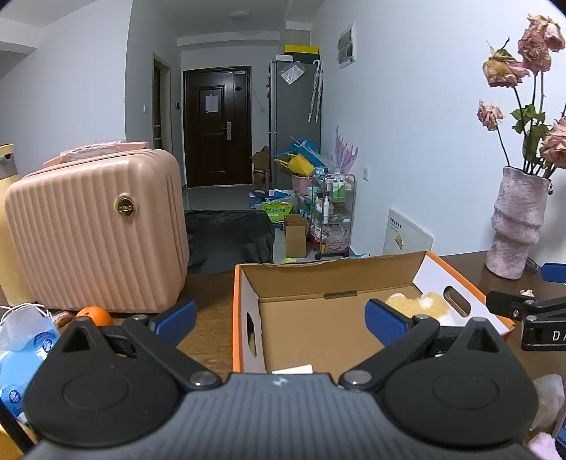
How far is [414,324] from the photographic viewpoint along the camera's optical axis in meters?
0.093

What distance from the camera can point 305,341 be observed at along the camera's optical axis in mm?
325

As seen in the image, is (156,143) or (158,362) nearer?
(158,362)

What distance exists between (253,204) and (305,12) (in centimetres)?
250.5

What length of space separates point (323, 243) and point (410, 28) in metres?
1.646

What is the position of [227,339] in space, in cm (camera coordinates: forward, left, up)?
(32.4, 7.1, -13.5)

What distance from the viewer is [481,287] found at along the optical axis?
409 millimetres

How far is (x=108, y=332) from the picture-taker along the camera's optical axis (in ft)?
0.263

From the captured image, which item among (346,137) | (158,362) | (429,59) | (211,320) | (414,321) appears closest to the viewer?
(158,362)

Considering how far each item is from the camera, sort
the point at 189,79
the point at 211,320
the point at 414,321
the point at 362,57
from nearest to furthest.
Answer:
the point at 414,321 → the point at 211,320 → the point at 362,57 → the point at 189,79

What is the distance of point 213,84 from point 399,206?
3.877m

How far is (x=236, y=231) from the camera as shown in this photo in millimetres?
1140

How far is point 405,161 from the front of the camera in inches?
48.25

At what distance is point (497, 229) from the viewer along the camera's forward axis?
429mm

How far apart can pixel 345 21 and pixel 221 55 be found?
9.011 feet

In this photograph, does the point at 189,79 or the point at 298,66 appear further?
the point at 189,79

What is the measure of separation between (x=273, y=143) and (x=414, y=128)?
1808 millimetres

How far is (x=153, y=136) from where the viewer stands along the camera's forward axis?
2.959 meters

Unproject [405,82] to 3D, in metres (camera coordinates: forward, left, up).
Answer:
(1.082, -0.638, 0.791)

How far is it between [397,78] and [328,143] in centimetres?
135.0

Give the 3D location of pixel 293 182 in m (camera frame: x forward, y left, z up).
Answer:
(2.694, -0.118, 0.561)

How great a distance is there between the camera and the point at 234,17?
8.843 feet

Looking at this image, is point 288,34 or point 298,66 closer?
point 298,66
